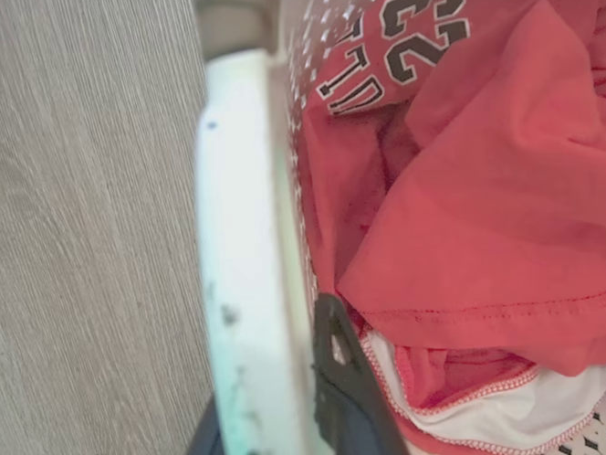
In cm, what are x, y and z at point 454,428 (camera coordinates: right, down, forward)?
(5.7, 7.6, 16.3)

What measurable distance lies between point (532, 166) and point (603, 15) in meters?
0.082

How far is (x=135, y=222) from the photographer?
401 mm

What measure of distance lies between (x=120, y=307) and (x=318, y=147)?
32.2 cm

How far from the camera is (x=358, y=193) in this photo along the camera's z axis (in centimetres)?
16.8

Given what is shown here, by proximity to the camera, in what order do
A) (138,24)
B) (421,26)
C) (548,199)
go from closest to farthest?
1. (548,199)
2. (421,26)
3. (138,24)

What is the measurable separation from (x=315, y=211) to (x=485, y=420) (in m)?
0.103

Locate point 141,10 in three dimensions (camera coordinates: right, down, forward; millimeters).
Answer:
(-136, -182, 382)

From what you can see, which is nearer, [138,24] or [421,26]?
[421,26]

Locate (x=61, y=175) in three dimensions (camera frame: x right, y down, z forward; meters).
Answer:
(-0.211, -0.045, 0.392)

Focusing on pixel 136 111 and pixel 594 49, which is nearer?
pixel 594 49

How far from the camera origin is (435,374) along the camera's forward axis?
16.5cm

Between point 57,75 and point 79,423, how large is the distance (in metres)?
0.321

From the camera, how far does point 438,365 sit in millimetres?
164

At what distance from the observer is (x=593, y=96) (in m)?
0.120

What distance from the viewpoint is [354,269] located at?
150mm

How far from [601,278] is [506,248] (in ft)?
0.111

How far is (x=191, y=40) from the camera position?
0.388 m

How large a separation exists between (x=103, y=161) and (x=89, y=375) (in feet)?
0.661

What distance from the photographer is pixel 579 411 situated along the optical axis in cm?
17.2

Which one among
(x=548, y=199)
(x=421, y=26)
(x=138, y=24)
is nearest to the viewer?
(x=548, y=199)

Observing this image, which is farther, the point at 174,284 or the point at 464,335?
the point at 174,284

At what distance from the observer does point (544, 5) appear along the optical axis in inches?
4.54
